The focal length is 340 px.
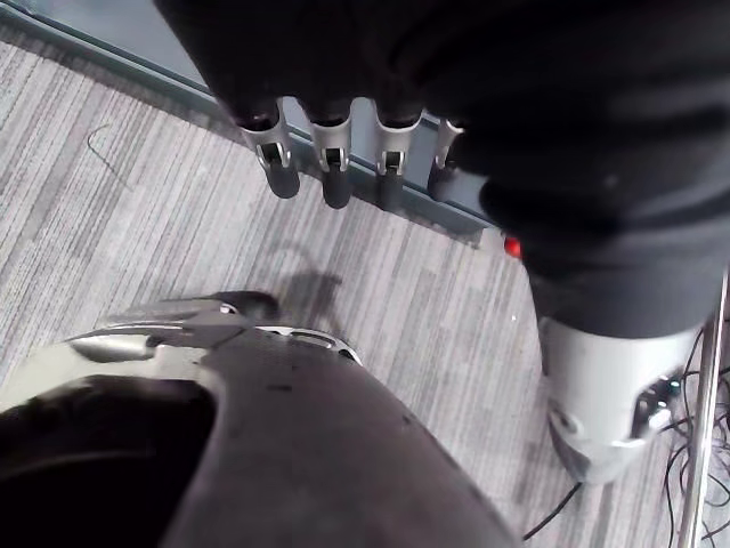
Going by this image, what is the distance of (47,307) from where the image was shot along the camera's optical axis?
1.451 ft

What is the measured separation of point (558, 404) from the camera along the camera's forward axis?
0.407 ft

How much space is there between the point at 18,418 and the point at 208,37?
139mm

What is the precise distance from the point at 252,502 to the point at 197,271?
47.9cm

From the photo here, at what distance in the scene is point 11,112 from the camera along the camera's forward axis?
0.445 meters

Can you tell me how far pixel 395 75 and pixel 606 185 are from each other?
0.157 feet

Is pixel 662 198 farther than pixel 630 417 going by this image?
No

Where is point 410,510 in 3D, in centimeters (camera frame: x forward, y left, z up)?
(9.0, -0.9, -5.9)

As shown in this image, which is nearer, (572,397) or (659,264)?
(659,264)

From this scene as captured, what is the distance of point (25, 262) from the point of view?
1.440 ft

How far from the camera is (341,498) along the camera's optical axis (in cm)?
8.5

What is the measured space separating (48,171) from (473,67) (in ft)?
1.979

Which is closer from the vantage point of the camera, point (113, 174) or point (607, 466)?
point (607, 466)

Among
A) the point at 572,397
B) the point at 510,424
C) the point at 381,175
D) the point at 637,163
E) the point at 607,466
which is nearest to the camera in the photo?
the point at 637,163

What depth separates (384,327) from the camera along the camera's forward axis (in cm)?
56.8

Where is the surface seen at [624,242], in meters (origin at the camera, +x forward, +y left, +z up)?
(0.071, -0.052, 0.009)

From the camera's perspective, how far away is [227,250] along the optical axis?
50.8cm

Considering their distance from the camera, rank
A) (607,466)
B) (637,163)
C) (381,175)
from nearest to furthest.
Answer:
(637,163), (607,466), (381,175)

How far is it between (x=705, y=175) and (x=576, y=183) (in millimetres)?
25

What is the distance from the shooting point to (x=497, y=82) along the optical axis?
71mm

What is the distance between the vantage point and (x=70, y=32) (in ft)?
1.262

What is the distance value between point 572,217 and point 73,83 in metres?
0.657

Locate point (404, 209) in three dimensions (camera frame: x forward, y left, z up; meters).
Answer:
(0.591, -0.050, 0.128)
